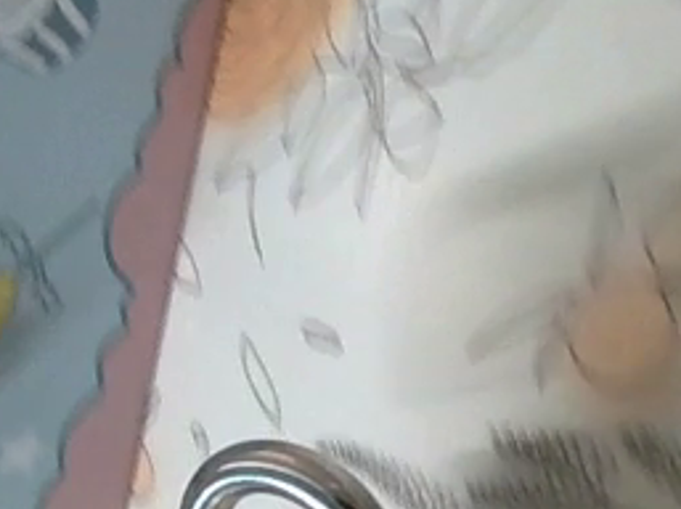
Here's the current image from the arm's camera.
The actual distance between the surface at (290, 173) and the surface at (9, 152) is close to 3.5 cm.
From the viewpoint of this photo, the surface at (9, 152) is 13.2 cm away.
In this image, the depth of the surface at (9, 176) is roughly 13.2 cm.
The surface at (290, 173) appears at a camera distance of 13.4 cm.
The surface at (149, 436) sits 15.7 cm from the camera.
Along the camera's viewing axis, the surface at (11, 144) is 13.1 cm out.
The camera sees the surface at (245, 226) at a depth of 14.1 cm.
